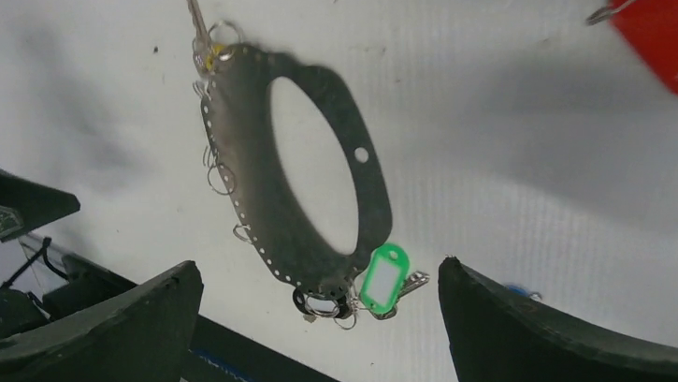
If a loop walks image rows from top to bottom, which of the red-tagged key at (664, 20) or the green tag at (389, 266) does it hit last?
The green tag

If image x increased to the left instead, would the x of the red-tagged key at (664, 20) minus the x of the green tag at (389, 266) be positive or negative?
Negative

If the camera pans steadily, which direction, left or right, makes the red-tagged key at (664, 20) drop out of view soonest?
Left

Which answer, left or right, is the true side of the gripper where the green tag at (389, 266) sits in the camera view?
Right

